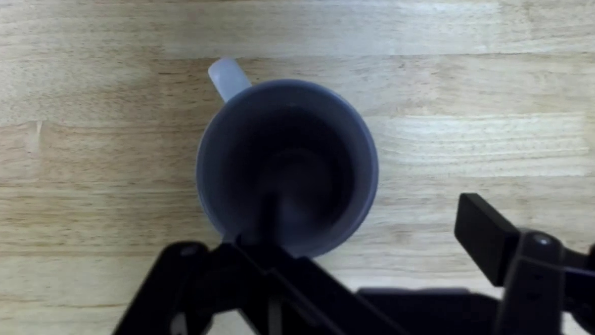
Say whether pixel (73, 264) is located less than 0.2m from the camera that shot this. Answer: nope
How far apart are pixel (73, 264) and pixel (175, 53) in real space, point to point? Reply in plain English. Answer: About 0.188m, straight-line.
At what distance from the camera does pixel (518, 182) appear? Reply in plain English. Answer: Pixel (518, 182) sits about 0.292m away.
What depth does the camera see pixel (175, 53) at? Reply in plain English. Answer: Close to 0.311m.
What distance separates pixel (23, 140) from the camera? Reply in plain English. Answer: Its depth is about 0.308m.
Let me know the depth of pixel (98, 132). Reply in plain English. Answer: The camera is 0.306m from pixel (98, 132).
